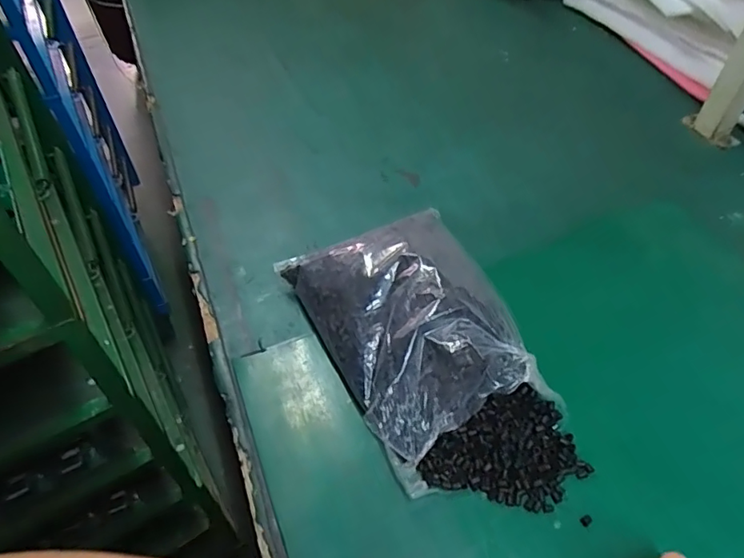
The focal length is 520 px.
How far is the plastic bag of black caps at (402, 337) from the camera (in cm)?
53.2
